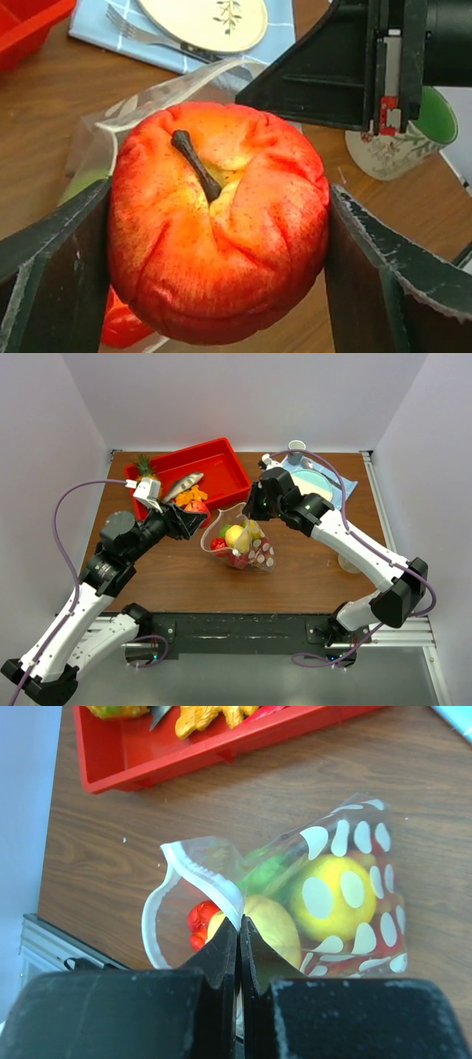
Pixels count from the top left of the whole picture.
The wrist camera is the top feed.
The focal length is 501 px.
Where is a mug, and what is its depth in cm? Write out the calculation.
Position in the image: (404, 147)
Opposite edges: (355, 164), (452, 108)
Apparent size = √((452 - 355)² + (164 - 108)²) = 112 px
Actual size ≈ 14.7 cm
Depth = focal length × actual size / apparent size = 501 × 14.7 / 112 = 65.8 cm
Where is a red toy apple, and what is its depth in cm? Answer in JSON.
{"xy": [216, 217], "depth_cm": 11.4}
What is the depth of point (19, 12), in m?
0.524
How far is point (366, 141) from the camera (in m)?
0.662
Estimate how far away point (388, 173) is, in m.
0.673
